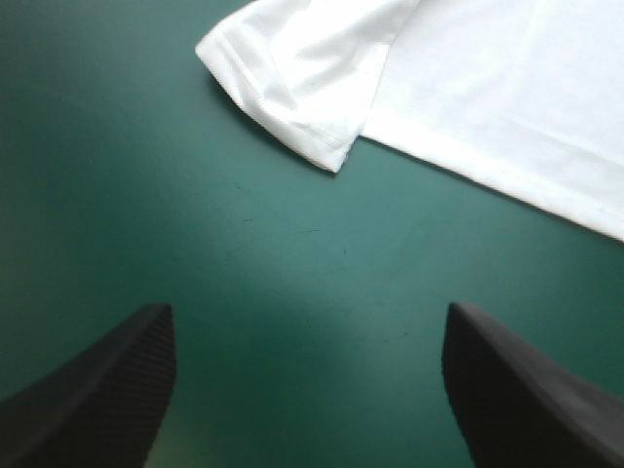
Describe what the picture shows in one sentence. A piece of white cloth, possibly a garment, lies on a dark green surface at the top right, while two blurry dark gripper fingers reach in from the bottom corners.
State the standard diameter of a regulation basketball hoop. 18 inches (about 46 cm)
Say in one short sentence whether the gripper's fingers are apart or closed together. The gripper's fingers are apart.
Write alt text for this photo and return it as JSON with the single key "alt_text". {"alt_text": "White fabric lying on a dark green surface, with two dark gripper tips at the bottom of the view"}
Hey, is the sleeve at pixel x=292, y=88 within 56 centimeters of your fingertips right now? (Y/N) Y
